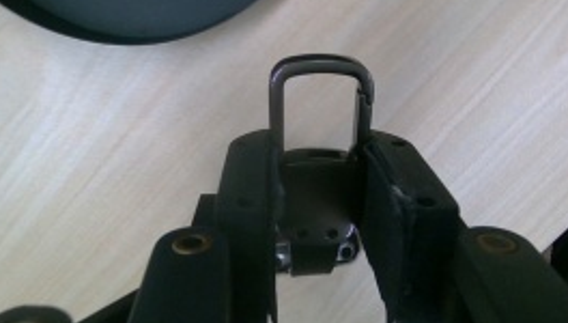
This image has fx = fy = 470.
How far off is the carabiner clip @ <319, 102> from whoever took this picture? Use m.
about 0.208m
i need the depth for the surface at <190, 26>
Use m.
about 0.193m
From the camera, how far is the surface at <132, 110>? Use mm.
about 201mm
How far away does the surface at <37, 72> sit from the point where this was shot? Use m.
about 0.192m
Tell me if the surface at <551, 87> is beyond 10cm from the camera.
yes
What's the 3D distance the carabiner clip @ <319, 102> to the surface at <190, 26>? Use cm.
about 6.4cm
